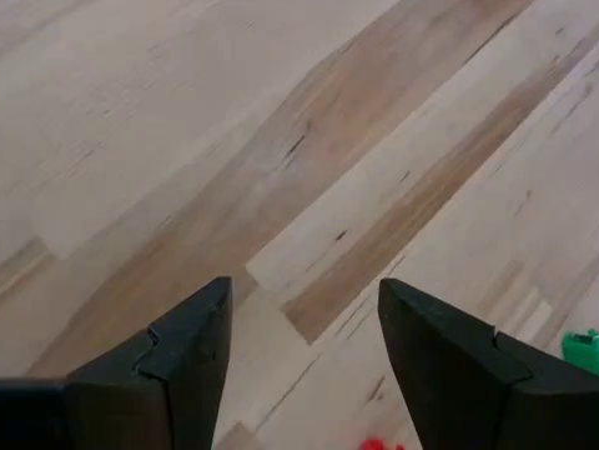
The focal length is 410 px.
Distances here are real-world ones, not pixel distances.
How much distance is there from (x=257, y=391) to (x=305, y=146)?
0.099 metres

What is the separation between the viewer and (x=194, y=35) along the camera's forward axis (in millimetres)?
150

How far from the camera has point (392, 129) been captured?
0.186 meters

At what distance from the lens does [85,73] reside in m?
0.134

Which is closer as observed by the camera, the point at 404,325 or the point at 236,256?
the point at 404,325

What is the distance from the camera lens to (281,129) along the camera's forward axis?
0.163 metres

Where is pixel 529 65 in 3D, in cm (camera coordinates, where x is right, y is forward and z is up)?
(12.2, 22.4, 8.5)

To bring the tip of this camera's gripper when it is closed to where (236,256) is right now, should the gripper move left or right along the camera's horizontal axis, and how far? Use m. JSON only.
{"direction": "left", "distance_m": 0.026}

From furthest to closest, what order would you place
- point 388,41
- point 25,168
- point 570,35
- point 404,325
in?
point 570,35, point 388,41, point 25,168, point 404,325

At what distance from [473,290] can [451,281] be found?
15 mm

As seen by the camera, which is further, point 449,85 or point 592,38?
point 592,38

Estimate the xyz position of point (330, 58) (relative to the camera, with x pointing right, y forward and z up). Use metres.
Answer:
(0.013, 0.174, 0.071)

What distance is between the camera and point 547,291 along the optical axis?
8.82 inches

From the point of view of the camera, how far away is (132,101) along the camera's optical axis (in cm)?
14.0

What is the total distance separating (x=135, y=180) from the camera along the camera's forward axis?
139 millimetres

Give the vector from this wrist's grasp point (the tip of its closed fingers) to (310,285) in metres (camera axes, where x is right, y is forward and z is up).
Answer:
(0.002, 0.056, -0.005)

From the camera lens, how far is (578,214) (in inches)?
9.31

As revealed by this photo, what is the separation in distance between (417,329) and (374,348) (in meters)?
0.100

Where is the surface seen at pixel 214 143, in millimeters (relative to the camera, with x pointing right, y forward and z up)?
(-33, 152, 31)

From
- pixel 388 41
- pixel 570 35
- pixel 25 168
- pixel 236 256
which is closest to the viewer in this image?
pixel 25 168

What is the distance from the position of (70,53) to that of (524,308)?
23.5 centimetres

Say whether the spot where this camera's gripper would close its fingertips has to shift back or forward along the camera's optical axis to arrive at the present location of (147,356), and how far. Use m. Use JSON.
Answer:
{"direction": "back", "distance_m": 0.048}

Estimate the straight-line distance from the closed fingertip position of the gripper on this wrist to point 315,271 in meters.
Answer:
0.058

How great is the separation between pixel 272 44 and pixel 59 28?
78 mm

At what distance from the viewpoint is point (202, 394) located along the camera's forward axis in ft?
0.248

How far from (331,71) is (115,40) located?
86 millimetres
